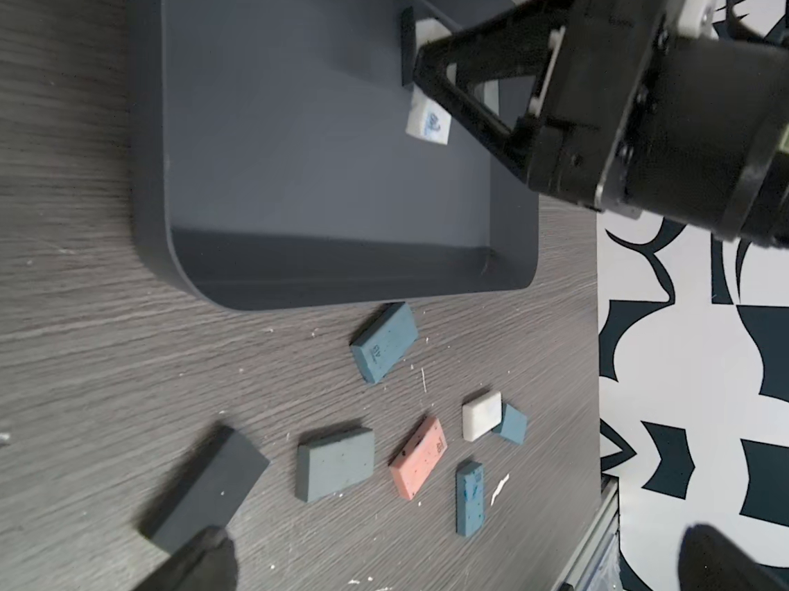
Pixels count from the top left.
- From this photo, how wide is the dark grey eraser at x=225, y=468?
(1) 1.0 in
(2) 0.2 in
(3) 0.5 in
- 1
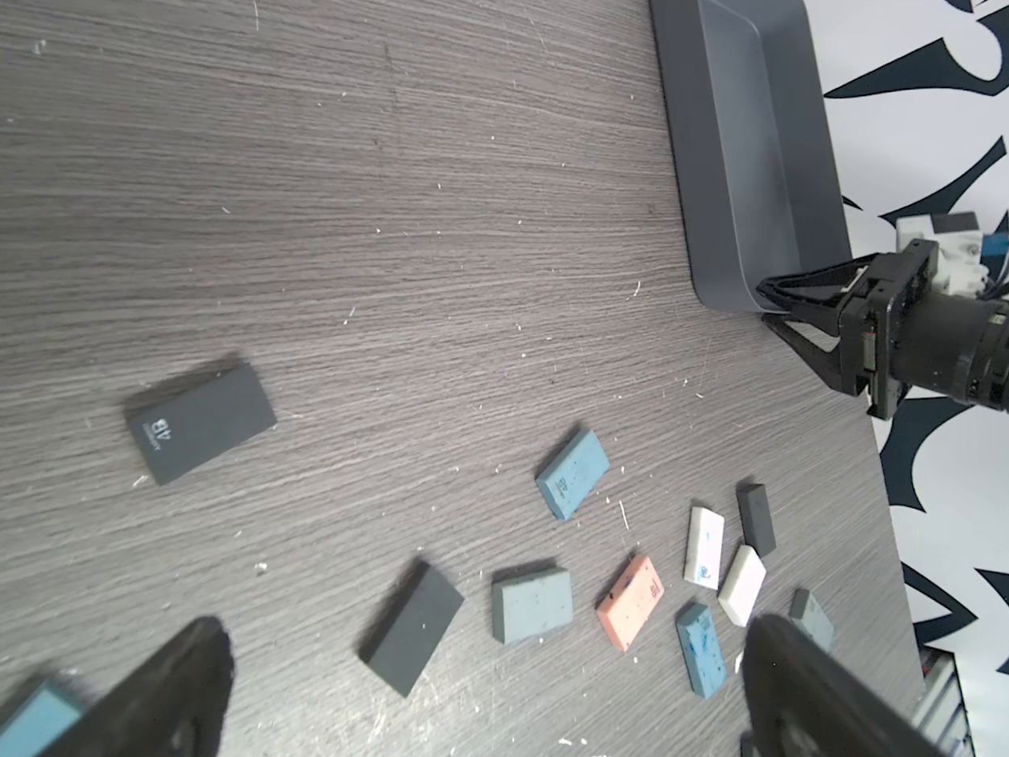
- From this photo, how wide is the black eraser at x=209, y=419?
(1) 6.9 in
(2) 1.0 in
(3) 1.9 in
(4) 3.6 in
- 2
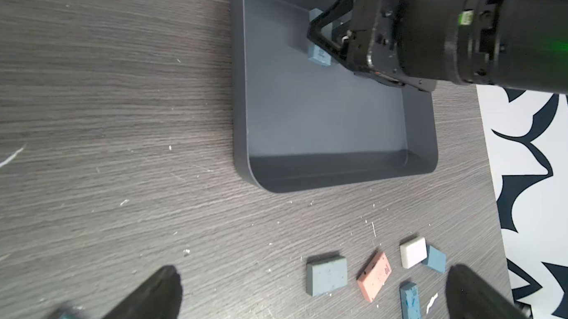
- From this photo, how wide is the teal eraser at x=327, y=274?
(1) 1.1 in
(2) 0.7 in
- 1
